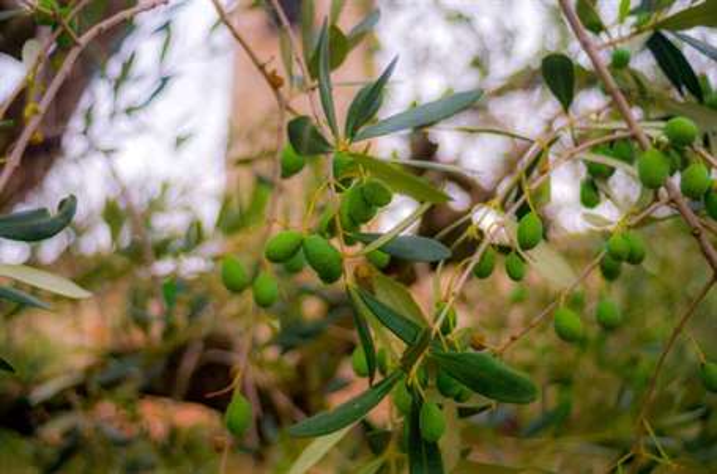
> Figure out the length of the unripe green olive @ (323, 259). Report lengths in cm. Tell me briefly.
1.9 centimetres end to end.
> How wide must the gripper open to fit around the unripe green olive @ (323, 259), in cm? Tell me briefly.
Just about 1.1 centimetres.
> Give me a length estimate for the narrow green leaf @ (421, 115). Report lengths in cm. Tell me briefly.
Maybe 5.0 centimetres.
